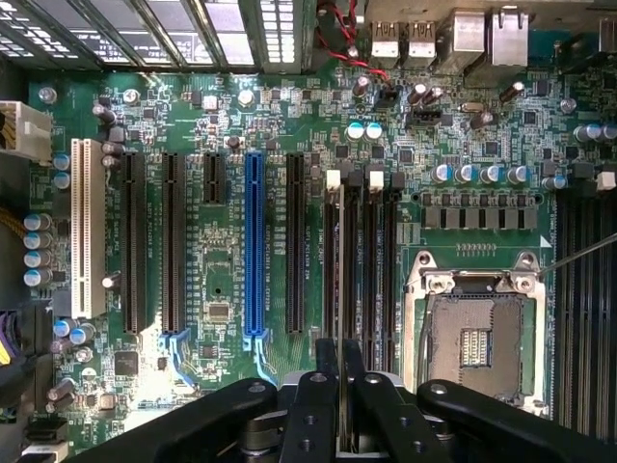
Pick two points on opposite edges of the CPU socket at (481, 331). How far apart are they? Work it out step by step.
True span ≈ 7.7 cm
Endpoints: (403, 330), (544, 333)
Span in the image = √((544 - 403)² + (333 - 330)²) = 141 px
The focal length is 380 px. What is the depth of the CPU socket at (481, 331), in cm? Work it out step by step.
Distance = focal length × true span / span in the image = 380 × 7.7 / 141 = 20.8 cm
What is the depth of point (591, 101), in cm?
20.1
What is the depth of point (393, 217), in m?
0.193
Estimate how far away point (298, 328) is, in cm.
19.0
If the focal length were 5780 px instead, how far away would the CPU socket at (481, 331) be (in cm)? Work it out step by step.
Distance = focal length × true span / span in the image = 5780 × 7.7 / 141 = 315.6 cm
